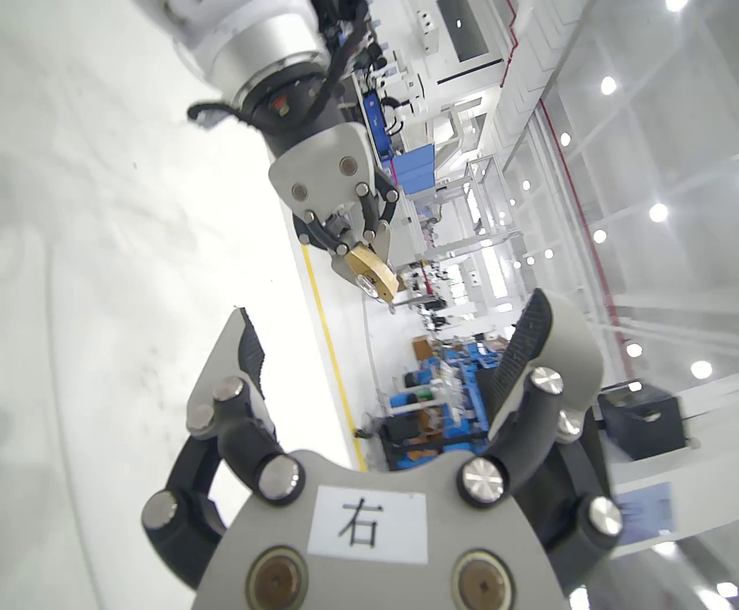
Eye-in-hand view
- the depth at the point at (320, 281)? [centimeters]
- approx. 244.2 cm
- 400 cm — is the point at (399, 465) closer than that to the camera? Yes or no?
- yes
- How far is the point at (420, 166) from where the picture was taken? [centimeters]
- approx. 541.6 cm
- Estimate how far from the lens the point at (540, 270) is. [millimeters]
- approx. 6143 mm
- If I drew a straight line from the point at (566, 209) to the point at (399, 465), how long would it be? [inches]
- approx. 204.5 in
